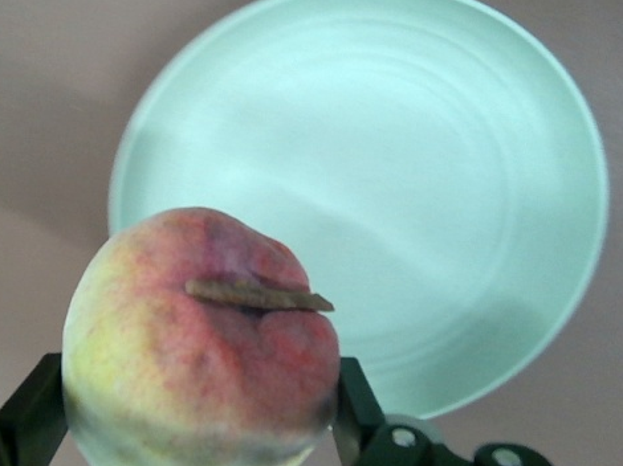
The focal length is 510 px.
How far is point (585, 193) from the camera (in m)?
0.234
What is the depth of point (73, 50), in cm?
24.5
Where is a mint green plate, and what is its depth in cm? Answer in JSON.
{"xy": [385, 125], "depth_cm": 24.5}
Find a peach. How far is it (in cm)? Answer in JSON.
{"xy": [199, 400], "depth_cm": 10.9}
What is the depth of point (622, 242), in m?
0.258
